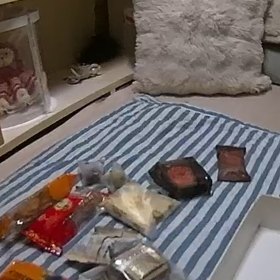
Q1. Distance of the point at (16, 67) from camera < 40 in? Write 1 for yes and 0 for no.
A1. 1

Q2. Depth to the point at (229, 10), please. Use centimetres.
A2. Approximately 90.9 cm.

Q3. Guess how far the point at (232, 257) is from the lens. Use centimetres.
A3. I'd estimate 40.6 cm.

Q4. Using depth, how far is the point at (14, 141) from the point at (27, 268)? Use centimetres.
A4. 37.0 cm

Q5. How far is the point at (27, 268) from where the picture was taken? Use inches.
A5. The point at (27, 268) sits about 15.8 in away.

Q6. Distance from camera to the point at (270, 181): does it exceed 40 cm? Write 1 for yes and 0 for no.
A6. 1

